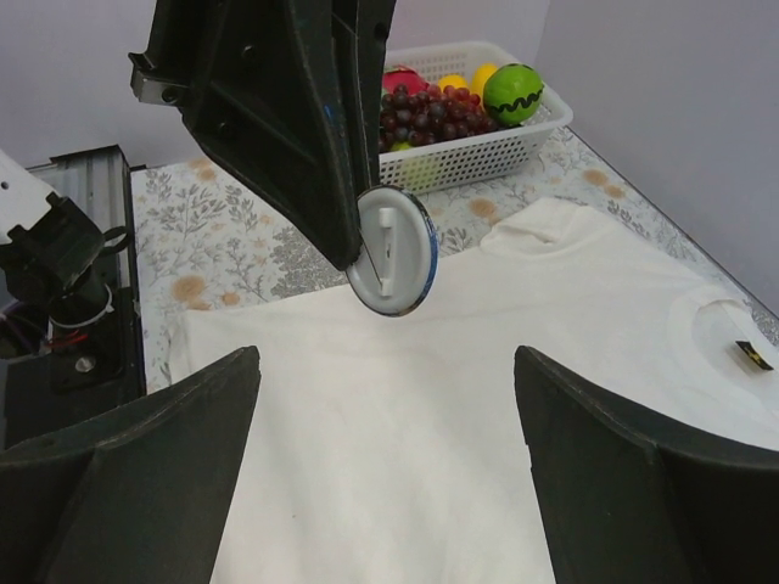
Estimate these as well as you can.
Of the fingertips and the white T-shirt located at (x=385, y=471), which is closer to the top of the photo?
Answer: The fingertips are nearer the top of the photo than the white T-shirt located at (x=385, y=471).
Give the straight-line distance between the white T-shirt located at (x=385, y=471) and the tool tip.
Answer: I'd put it at 32.2 cm.
